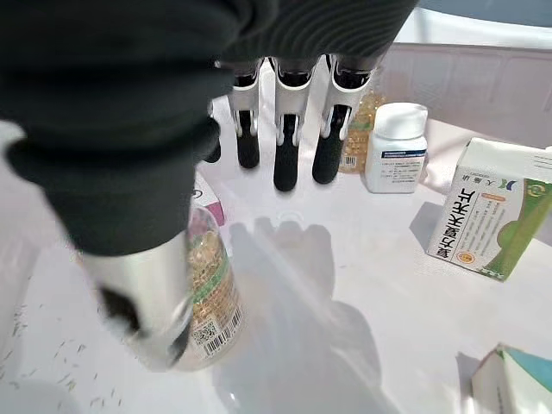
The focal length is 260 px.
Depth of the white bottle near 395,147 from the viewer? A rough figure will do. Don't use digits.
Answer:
Twenty-one centimetres
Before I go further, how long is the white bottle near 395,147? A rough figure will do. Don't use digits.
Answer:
Seven centimetres
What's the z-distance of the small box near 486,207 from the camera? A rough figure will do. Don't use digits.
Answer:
Fourteen centimetres
